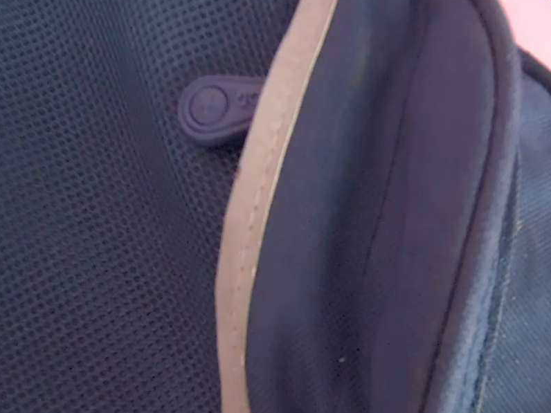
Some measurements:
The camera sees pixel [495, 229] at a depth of 7 cm.
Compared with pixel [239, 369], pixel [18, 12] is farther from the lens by 3 cm.
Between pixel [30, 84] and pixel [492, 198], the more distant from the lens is pixel [30, 84].
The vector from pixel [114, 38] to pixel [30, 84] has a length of 2 cm.
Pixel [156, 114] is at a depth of 12 cm.
